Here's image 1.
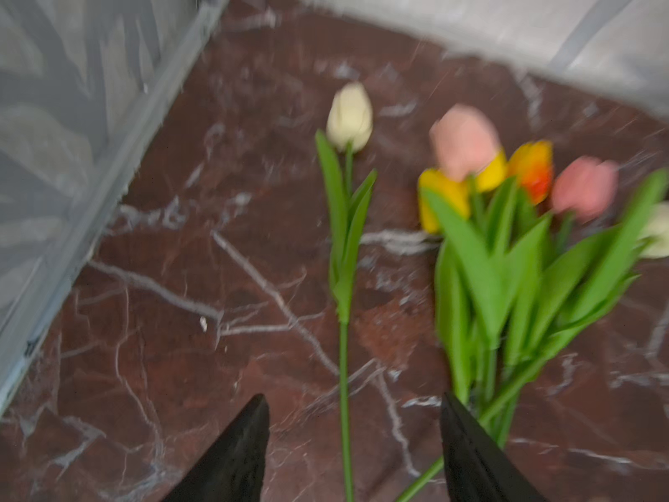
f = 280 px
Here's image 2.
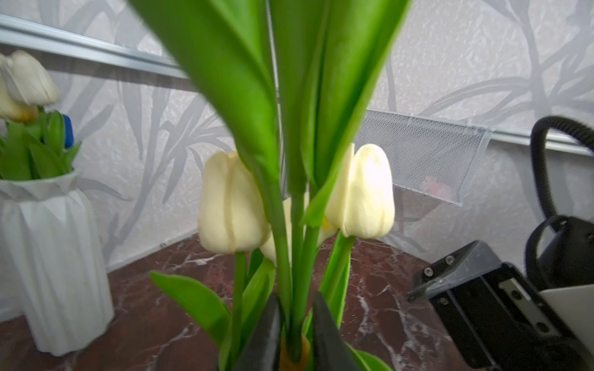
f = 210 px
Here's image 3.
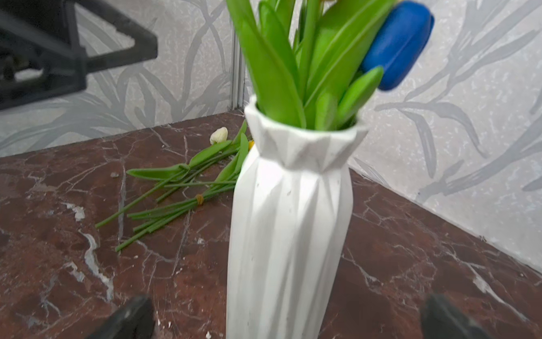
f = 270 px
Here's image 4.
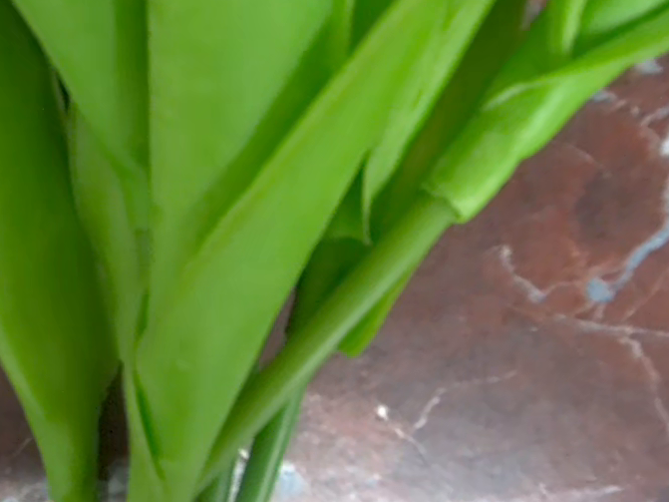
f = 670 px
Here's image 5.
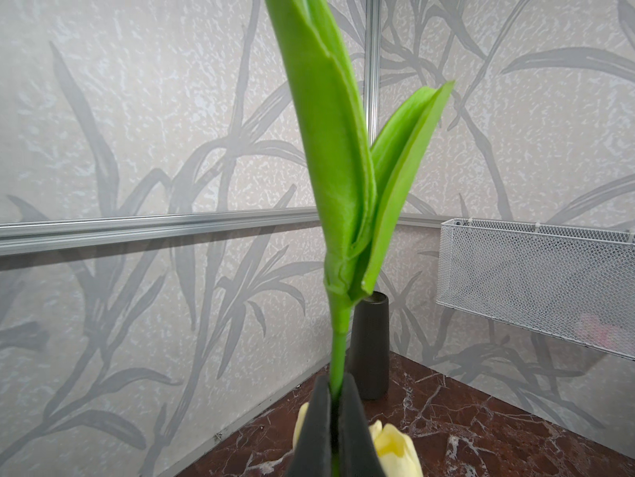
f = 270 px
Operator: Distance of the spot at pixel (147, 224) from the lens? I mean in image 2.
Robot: 50.6 cm
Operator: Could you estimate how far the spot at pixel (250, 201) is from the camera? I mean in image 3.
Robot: 16.5 cm
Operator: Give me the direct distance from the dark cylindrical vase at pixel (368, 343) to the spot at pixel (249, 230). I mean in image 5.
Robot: 33.6 cm
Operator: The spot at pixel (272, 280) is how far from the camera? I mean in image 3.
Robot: 17.5 cm
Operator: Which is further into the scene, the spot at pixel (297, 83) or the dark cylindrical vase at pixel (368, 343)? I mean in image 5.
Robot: The dark cylindrical vase at pixel (368, 343)
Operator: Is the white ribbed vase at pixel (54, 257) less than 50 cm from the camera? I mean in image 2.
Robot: Yes
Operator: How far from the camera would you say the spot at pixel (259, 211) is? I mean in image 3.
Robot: 15.7 cm
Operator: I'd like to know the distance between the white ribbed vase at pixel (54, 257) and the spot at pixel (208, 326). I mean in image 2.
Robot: 28.1 cm
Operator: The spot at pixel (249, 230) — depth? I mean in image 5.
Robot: 55.9 cm
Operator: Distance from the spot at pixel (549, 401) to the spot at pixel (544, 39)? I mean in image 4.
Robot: 6.0 cm
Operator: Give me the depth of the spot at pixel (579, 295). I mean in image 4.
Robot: 11.9 cm
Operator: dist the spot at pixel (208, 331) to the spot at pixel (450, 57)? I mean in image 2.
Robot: 74.8 cm
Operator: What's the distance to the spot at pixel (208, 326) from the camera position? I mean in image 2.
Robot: 10.8 cm
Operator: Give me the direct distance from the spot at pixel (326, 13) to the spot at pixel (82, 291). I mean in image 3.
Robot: 36.2 cm
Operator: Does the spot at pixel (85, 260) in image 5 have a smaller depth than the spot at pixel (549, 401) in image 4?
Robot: No
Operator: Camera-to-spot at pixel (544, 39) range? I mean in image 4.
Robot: 8.4 cm
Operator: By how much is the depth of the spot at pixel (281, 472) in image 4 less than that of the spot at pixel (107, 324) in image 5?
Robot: 29.7 cm
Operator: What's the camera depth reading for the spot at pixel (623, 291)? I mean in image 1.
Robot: 20.5 cm
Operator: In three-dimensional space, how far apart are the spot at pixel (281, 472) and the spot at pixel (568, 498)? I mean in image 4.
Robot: 4.8 cm
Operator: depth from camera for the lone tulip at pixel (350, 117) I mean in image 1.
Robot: 20.8 cm
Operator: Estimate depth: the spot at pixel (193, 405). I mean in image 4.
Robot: 7.5 cm
